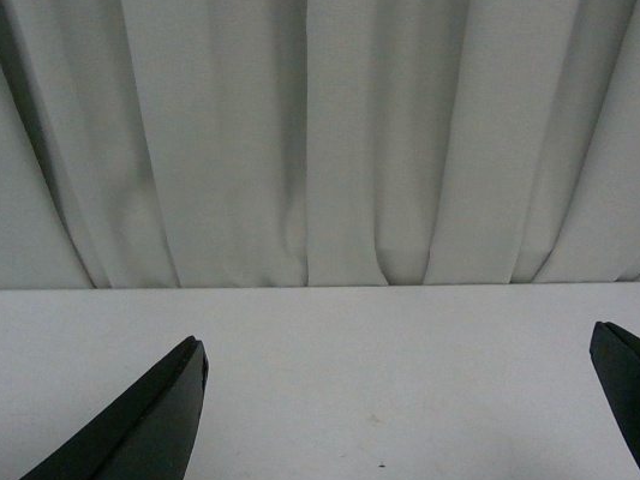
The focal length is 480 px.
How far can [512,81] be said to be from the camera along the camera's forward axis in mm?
379

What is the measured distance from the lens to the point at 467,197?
1.491ft

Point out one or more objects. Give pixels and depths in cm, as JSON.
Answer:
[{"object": "white table", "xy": [351, 443], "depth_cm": 38.4}]

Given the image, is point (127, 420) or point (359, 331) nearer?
point (127, 420)

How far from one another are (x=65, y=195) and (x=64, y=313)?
0.442ft

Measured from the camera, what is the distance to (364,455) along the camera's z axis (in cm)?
37.4

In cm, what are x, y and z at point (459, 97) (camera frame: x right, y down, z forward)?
(11.6, -11.9, 39.2)

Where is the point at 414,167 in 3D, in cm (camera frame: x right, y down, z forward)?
(9.2, -7.0, 45.7)

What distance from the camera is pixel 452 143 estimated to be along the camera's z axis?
1.376 ft

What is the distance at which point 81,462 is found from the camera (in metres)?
0.072

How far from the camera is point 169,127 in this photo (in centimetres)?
41.2

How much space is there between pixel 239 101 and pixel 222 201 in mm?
103

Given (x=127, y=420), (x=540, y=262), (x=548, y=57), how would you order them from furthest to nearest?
(x=540, y=262)
(x=548, y=57)
(x=127, y=420)

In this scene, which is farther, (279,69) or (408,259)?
(408,259)

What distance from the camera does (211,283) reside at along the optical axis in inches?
21.78

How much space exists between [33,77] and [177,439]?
0.420 m

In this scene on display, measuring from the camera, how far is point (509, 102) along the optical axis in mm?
390

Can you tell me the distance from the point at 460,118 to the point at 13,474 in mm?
456
